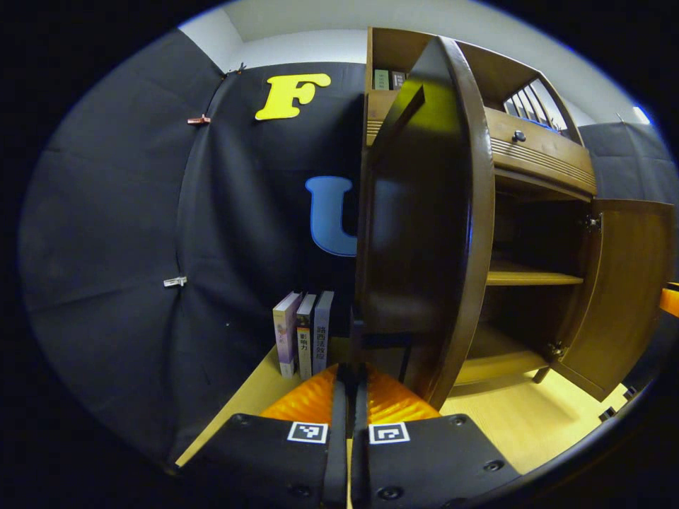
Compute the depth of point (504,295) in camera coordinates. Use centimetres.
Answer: roughly 67.7cm
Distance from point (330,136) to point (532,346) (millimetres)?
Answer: roughly 1071mm
